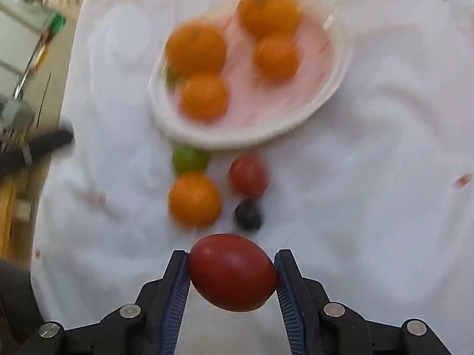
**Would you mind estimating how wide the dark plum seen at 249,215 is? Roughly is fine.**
It measures about 21 millimeters.

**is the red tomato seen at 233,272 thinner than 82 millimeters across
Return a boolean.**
true

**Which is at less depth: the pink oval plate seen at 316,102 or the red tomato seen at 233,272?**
Looks like the red tomato.

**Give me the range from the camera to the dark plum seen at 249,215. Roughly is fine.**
Approximately 206 millimeters.

